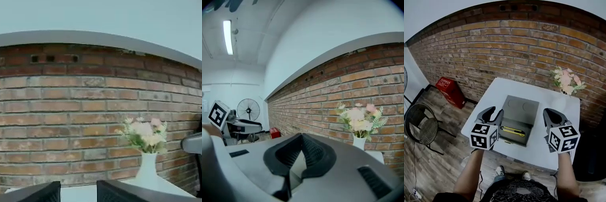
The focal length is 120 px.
From the viewpoint of this photo, the surface at 123,38 is 20.2 in away.
The depth of the surface at 174,71 exceeds that of the surface at 123,159 by 7.5 in.
The surface at 155,71 has a depth from the camera of 27.5 in.
